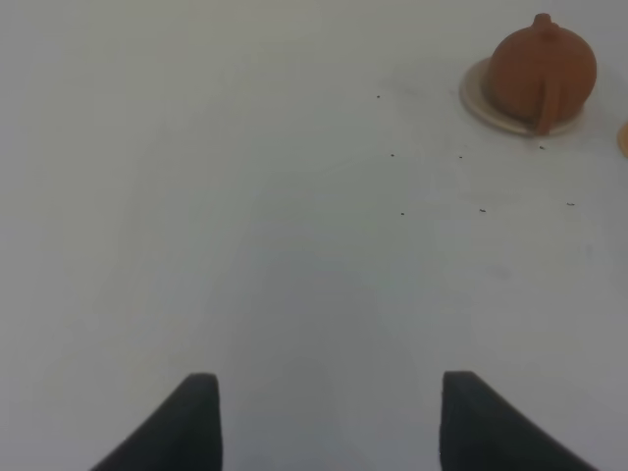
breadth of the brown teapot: 84mm.
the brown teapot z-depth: 491mm.
